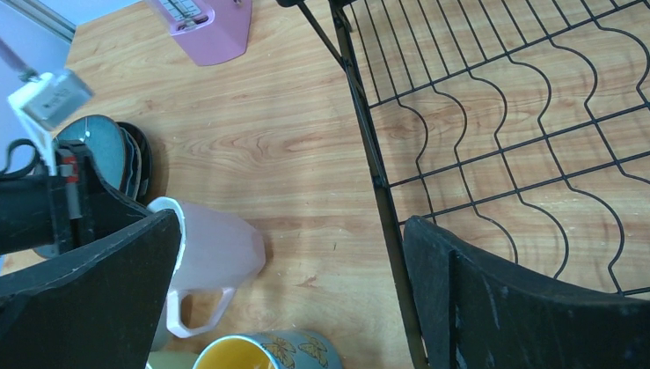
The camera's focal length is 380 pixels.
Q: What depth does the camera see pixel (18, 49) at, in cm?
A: It's roughly 70.5 centimeters from the lens.
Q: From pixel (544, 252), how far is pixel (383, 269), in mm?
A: About 135 millimeters.
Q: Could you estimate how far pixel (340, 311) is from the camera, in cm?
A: 37.0 centimeters from the camera.
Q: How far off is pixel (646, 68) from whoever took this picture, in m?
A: Maybe 0.325 meters.
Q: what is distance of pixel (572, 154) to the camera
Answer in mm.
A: Somewhere near 330 millimeters.
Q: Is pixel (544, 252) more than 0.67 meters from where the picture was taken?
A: Nope.
